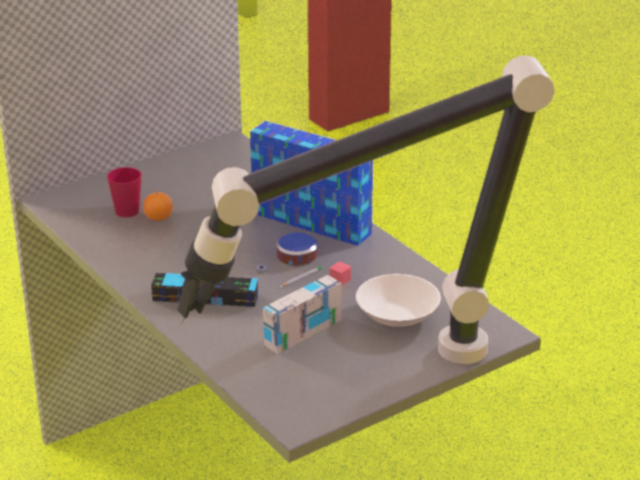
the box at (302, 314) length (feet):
0.6
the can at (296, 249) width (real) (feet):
0.3
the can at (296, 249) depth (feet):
9.9
